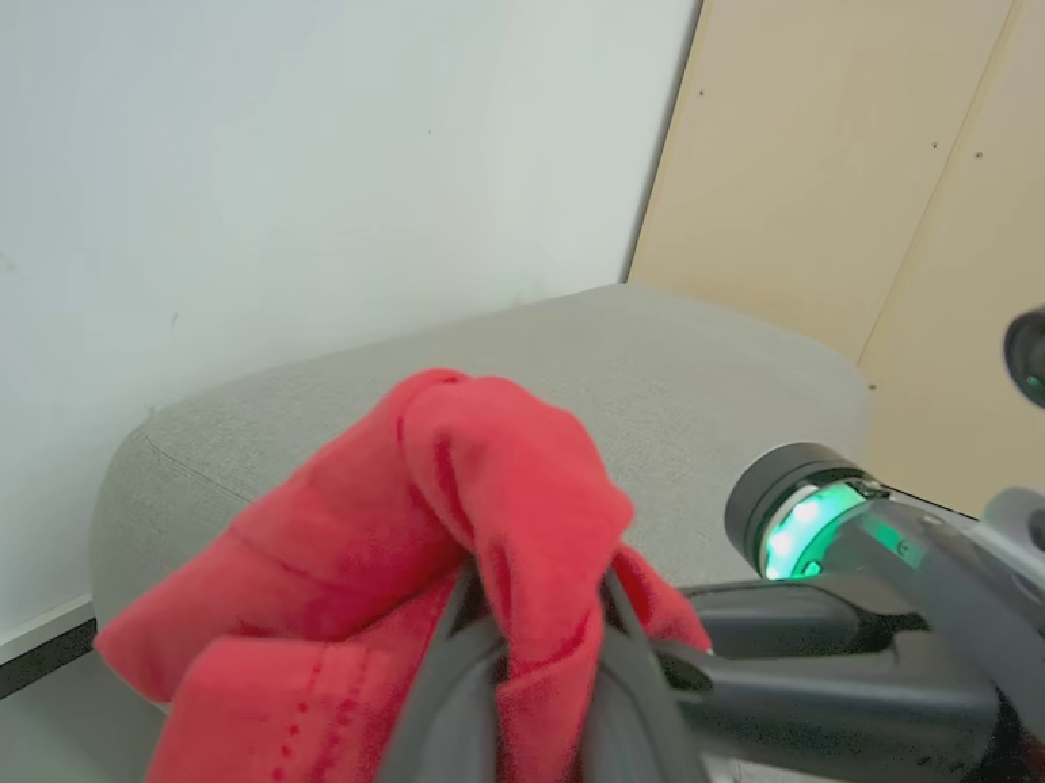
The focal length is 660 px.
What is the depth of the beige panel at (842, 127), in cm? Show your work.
Physical span: about 55.5 cm
Edges: (685, 70), (943, 164)
Span in pixels = sqrt((943 - 685)^2 + (164 - 70)^2) = 275 px
Depth = focal length * physical span / span in pixels = 660 * 55.5 / 275 = 133.2 cm
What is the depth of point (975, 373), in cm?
135.6
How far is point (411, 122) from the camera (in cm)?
84.6
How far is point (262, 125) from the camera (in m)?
0.662
